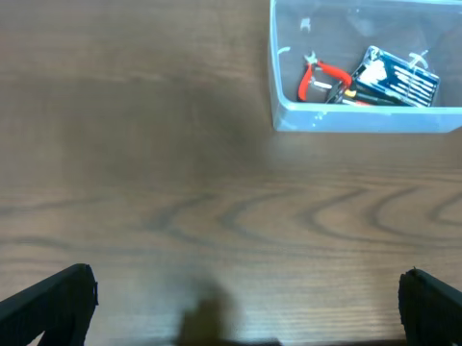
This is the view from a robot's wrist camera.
the pliers at pixel (333, 71) sideways distance from gripper (meters; use signs: + is right) = 0.129
fingertips to the pliers at pixel (333, 71) along approach axis (meters) = 0.427
